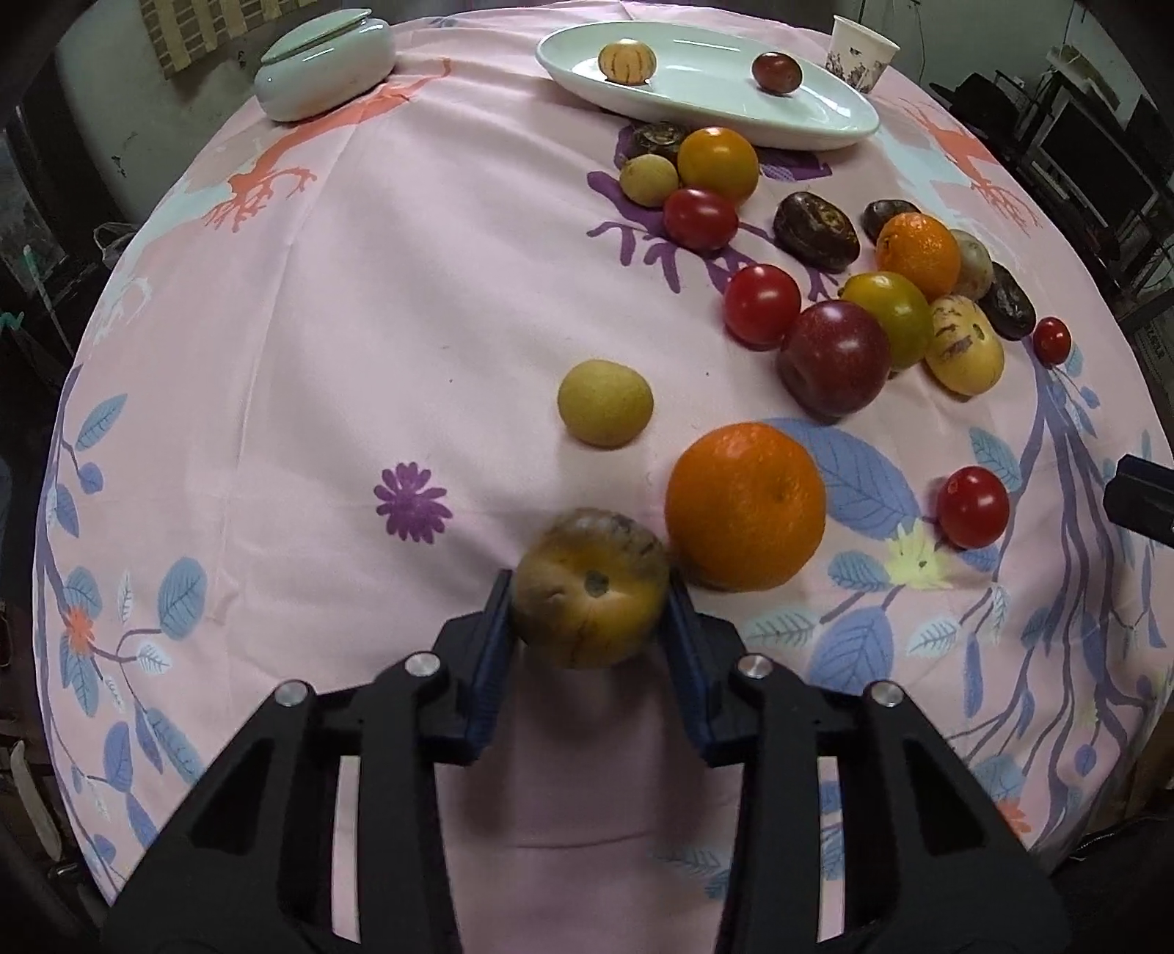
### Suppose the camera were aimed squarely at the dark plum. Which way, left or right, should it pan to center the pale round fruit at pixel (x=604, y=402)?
left

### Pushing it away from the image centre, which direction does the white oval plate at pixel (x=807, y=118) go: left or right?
right

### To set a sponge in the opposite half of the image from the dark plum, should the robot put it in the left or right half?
left

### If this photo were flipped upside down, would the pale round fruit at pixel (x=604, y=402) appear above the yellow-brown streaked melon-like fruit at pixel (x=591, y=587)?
no

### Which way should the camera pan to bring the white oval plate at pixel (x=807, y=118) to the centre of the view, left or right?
right

